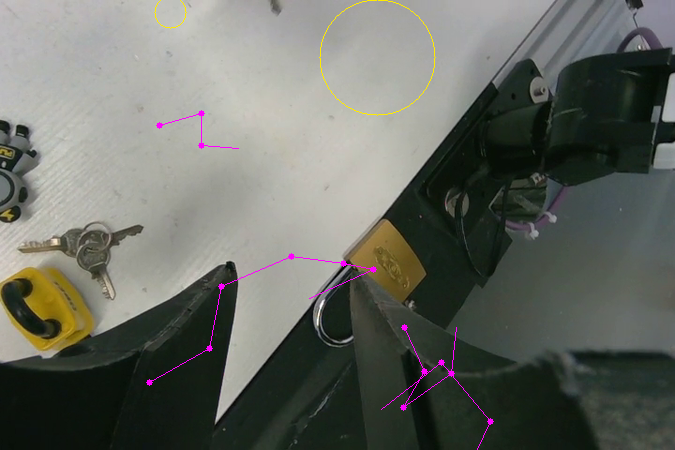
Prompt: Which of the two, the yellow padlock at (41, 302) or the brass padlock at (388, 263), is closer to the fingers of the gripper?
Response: The yellow padlock

